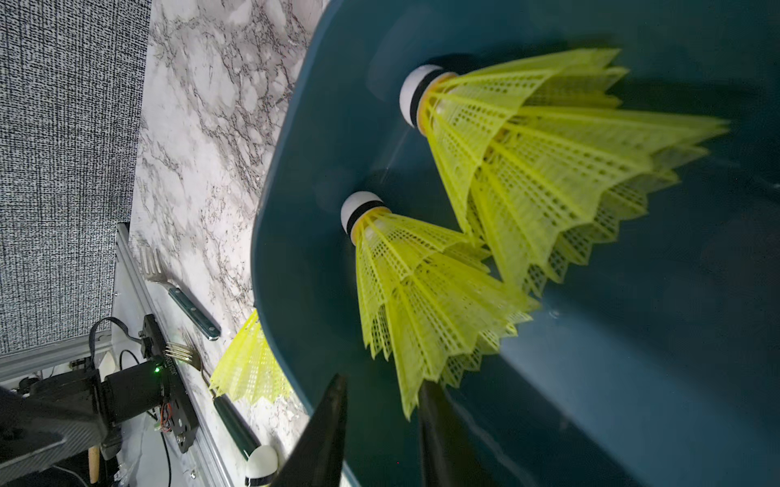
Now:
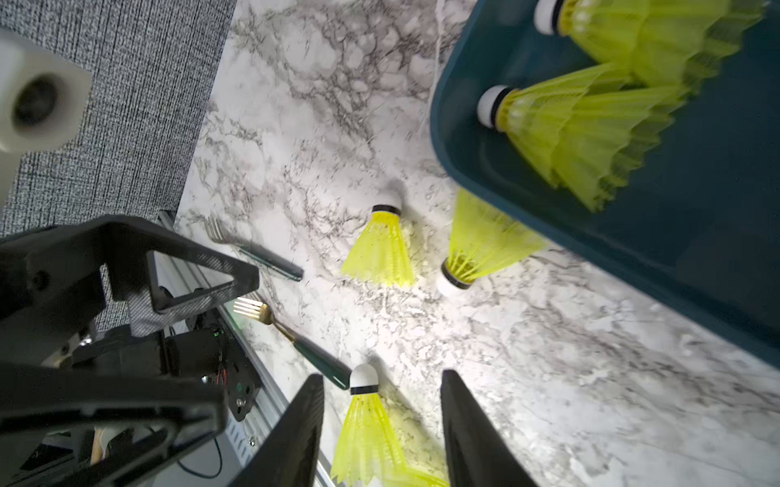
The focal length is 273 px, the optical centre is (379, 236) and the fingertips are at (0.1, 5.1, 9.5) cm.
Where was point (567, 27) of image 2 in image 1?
[427, 130]
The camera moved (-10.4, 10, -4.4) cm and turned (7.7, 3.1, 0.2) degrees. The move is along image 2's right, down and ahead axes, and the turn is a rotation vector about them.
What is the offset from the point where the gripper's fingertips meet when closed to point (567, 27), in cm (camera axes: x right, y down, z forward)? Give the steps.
Same point in image 1: (427, 130)
Lens distortion: small
With the camera's turn undone = (427, 130) rotated by (-7.7, -3.1, -0.2) degrees = (410, 171)
Shift in x = 410 − 567 = -157 px
Pixels from centre = 410 − 379 = 31 px
Depth = (focal length × move right − pixels from centre × move ahead) / shift = (273 × (-10.4) − 31 × (-4.4)) / (-157) = (-2839.2 − (-136.4)) / (-157) = -2702.8 / (-157) = 17.2 cm
Right of the camera ≈ 11.9 cm
Down from the camera ≈ -12.3 cm
From the fingertips = (right, down, depth) − fingertips = (11.9, -12.3, 17.2) − (0.1, 5.1, 9.5) = (11.8, -17.4, 7.7) cm
Between the fingers? no
